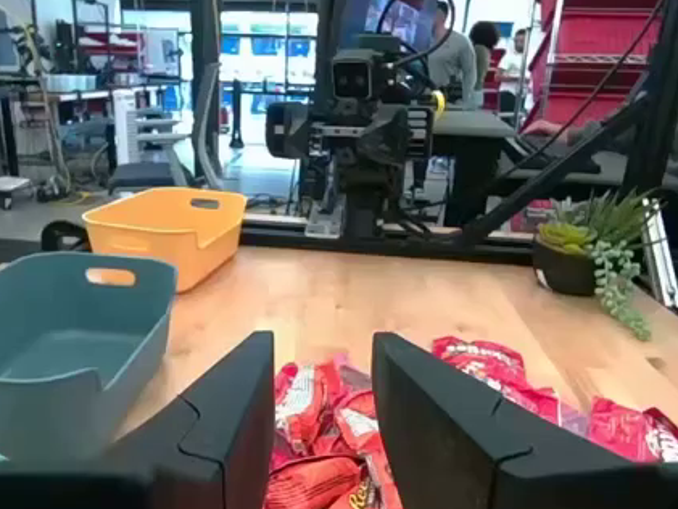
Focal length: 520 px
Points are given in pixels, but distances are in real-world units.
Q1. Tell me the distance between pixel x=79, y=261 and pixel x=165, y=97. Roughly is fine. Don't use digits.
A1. One hundred sixty inches.

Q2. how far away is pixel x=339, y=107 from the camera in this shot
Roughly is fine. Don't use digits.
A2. Twenty-three inches.

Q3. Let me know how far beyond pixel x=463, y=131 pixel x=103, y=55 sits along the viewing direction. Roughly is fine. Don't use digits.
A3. One hundred eight inches.

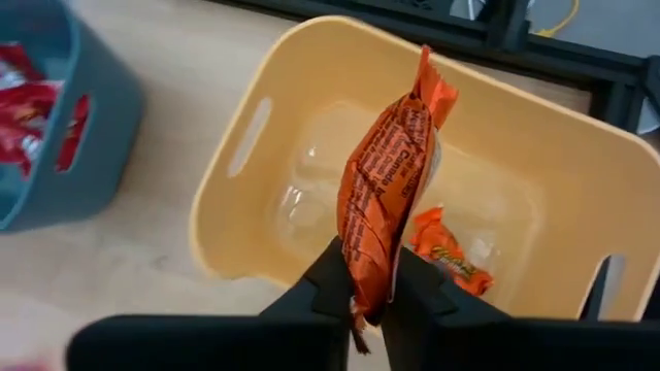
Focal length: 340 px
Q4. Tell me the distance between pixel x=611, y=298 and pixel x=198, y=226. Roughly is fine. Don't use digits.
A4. Eight inches.

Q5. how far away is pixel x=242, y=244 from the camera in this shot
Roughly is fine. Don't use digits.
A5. Eight inches.

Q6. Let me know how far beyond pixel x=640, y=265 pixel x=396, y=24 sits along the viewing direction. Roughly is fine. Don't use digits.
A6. Three inches.

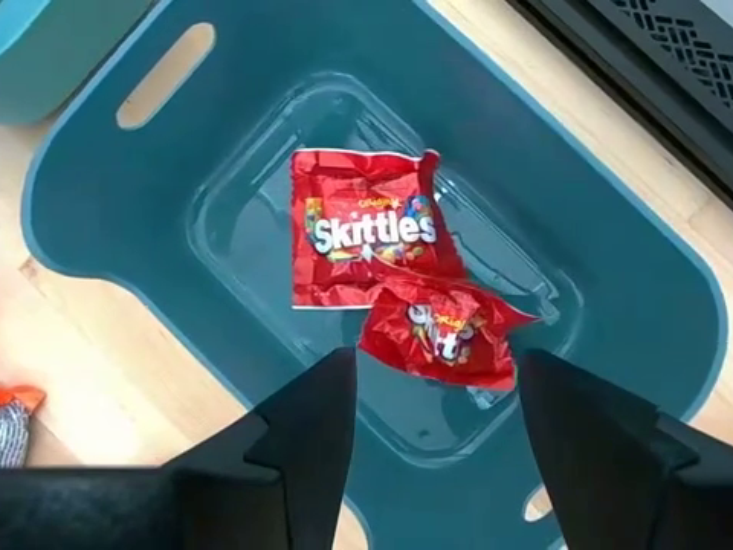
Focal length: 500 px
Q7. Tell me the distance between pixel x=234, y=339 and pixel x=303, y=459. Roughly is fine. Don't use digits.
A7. Six inches.

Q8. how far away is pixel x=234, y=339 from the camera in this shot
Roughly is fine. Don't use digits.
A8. Eight inches.

